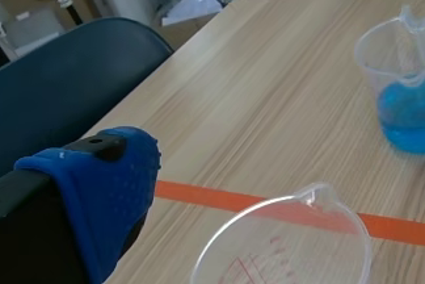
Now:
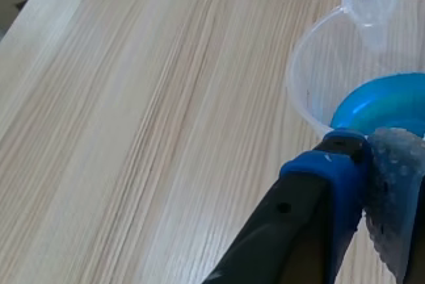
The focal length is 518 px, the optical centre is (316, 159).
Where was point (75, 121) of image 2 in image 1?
[220, 90]
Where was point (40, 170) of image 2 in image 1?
[191, 114]
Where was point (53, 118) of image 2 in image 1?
[206, 88]
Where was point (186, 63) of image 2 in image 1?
[302, 66]
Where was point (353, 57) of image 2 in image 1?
[402, 53]
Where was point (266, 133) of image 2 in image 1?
[342, 107]
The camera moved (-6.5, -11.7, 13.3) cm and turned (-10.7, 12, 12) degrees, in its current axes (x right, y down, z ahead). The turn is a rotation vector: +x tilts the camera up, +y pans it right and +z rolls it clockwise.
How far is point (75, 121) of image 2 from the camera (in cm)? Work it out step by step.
In image 1: (220, 90)
Lens distortion: small
With the camera's turn undone = (220, 90) rotated by (10.7, -12, -12) degrees = (70, 16)
Disparity in y = 16 - 121 = -105 px
Pixels from centre = 16 - 159 = -143 px
Depth = (focal length × move down - pixels from centre × move ahead) / disparity = (518 × (-11.7) - (-143) × 13.3) / (-105) = (-6060.6 - (-1901.9)) / (-105) = -4158.7 / (-105) = 39.6 cm
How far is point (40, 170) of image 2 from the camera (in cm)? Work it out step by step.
In image 1: (191, 114)
Lens distortion: small
With the camera's turn undone = (191, 114) rotated by (10.7, -12, -12) degrees = (44, 49)
Disparity in y = 49 - 170 = -121 px
Pixels from centre = 49 - 159 = -110 px
Depth = (focal length × move down - pixels from centre × move ahead) / disparity = (518 × (-11.7) - (-110) × 13.3) / (-121) = (-6060.6 - (-1463)) / (-121) = -4597.6 / (-121) = 38.0 cm
